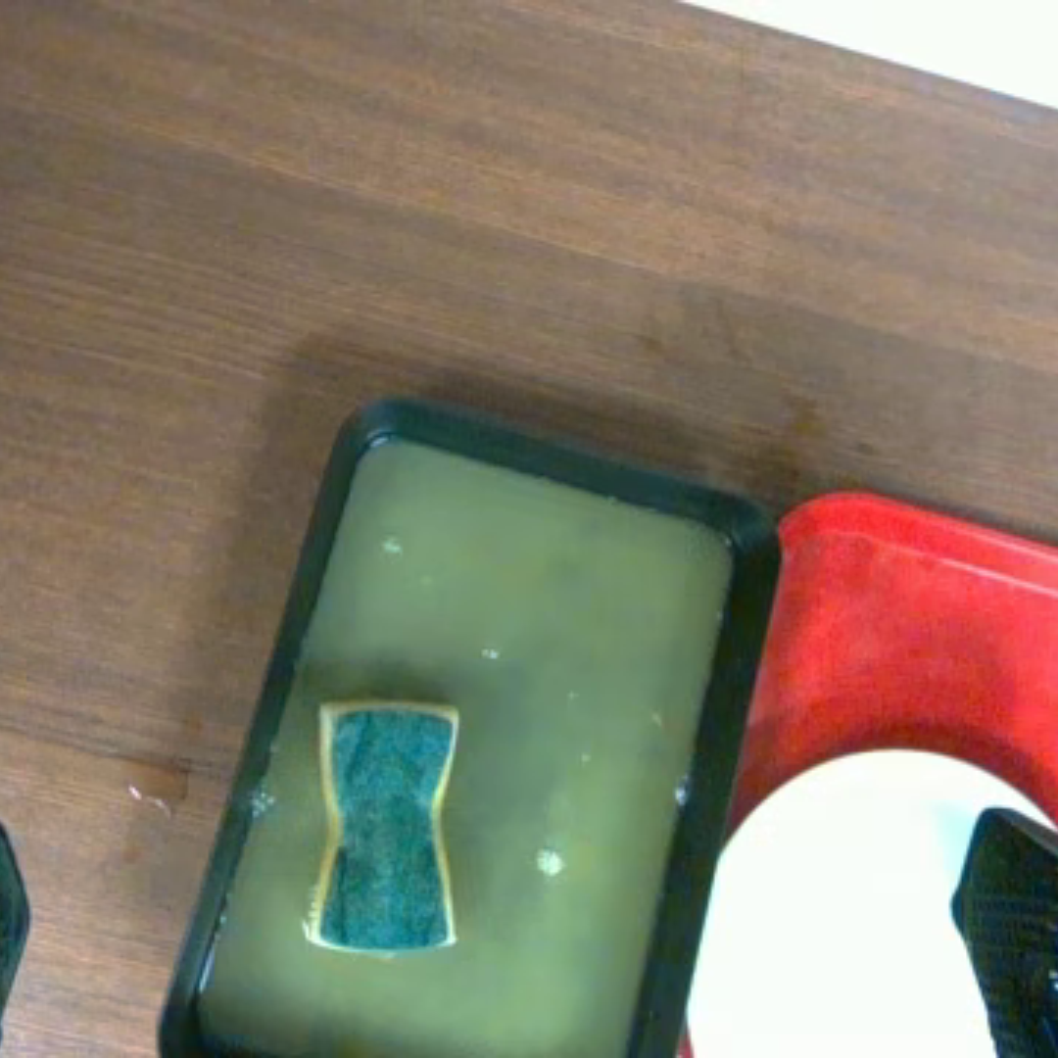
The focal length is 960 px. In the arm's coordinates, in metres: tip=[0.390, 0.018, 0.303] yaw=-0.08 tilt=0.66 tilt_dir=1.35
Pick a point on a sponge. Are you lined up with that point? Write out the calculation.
Sponge: at (389, 739)
Spot straight below the gripper: (415, 756)
Offset right in the picture ≈ -0.010 m
Offset up in the picture ≈ 0.007 m
Picture right, in the arm's axes = (cos(yaw), sin(yaw)) = (cos(-0.08), sin(-0.08)) = (0.997, -0.080)
Picture up, in the arm's axes = (-sin(yaw), cos(yaw)) = (0.080, 0.997)
Move = offset right · picture right + offset up · picture up = -0.010 · (0.997, -0.080) + 0.007 · (0.080, 0.997) = (-0.009, 0.008) m
Target = tip + move = (0.390, 0.018) + (-0.009, 0.008) = (0.381, 0.026) m
Distance to move = √((-0.009)² + 0.008²) = 0.012 m
Lined up (within 0.02 m)? 0.012 < 0.02, so yes
